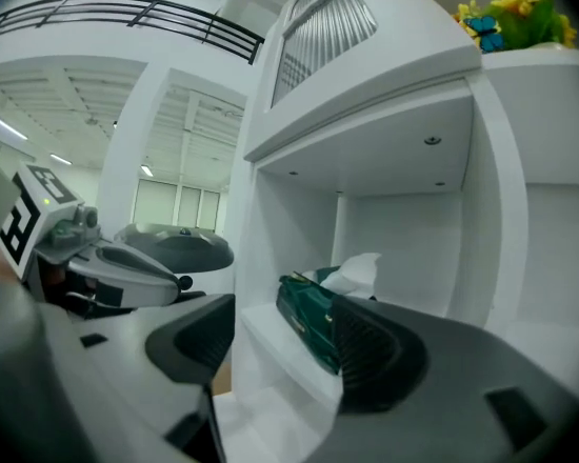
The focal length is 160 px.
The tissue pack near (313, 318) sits 17.1 centimeters from the camera.
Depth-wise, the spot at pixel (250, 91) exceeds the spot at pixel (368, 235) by 85.9 centimeters.
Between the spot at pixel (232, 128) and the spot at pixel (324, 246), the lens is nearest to the spot at pixel (324, 246).
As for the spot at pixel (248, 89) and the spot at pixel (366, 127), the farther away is the spot at pixel (248, 89).
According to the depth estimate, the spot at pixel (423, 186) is 20.5 centimeters from the camera.
